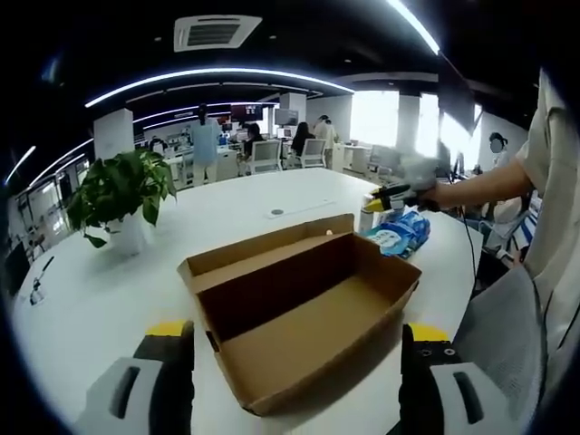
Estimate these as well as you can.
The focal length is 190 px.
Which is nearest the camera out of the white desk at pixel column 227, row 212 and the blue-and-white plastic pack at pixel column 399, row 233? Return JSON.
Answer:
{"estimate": "blue-and-white plastic pack"}
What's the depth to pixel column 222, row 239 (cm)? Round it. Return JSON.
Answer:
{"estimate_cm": 48}
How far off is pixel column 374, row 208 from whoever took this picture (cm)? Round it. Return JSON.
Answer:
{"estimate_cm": 42}
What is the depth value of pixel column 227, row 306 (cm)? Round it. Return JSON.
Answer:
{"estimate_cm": 24}
